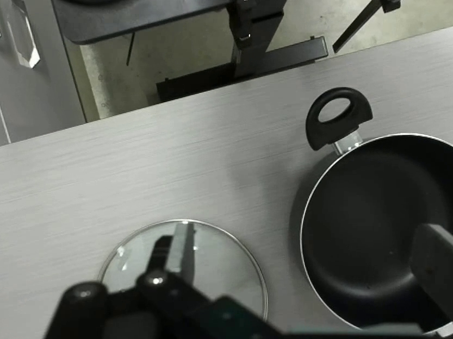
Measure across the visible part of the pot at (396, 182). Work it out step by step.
Physical size ≈ 24.2 cm
Edges: (331, 310), (431, 137)
Size in the image = √((431 - 331)² + (310 - 137)²) = 200 px
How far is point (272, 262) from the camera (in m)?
0.579
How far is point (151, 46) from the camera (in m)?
1.504
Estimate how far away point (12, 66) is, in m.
0.884
